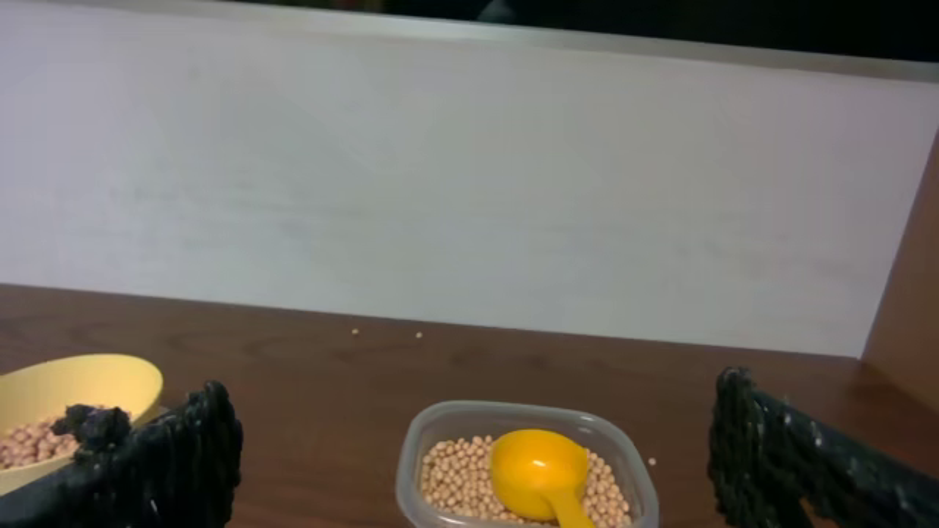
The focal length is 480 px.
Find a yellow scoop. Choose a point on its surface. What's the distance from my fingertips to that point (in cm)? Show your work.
Where the fingertips would meet: pixel (464, 436), depth ≈ 9.5 cm
Yellow scoop: pixel (539, 461), depth ≈ 31.3 cm
Forward = object depth - fingertip depth = 31.3 - 9.5 = 21.8 cm
Right of the fingertips ≈ 4.9 cm
Down from the fingertips ≈ 9.7 cm
Distance = √(forward² + right² + down²) = √(21.8² + 4.9² + 9.7²) = 24.4 cm
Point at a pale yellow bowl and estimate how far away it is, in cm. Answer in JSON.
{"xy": [112, 380], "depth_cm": 34.9}
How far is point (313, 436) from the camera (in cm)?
41.6
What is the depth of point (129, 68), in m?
0.547
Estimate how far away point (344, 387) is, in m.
0.489
